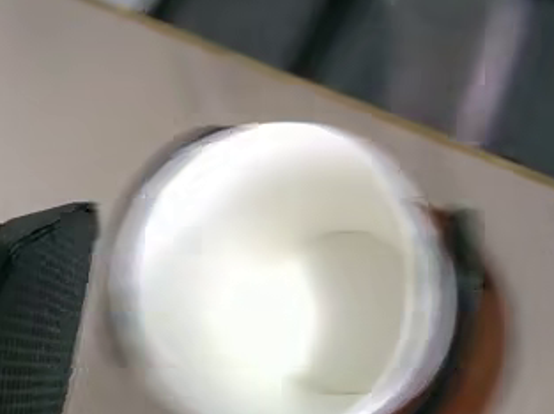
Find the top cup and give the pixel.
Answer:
(278, 276)

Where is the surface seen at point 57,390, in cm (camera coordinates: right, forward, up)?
(-2.7, 8.6, -2.3)

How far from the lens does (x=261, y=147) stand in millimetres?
184

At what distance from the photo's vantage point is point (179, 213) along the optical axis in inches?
7.48

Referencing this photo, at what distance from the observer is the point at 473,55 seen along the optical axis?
1.401 feet

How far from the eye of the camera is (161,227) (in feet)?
0.615

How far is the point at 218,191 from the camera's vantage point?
0.636ft

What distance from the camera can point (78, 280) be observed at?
3.82 inches

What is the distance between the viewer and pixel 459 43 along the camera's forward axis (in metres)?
0.425

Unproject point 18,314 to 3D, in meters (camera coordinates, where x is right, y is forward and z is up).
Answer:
(-0.027, 0.074, -0.011)

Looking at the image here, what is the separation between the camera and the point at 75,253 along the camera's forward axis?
0.314ft
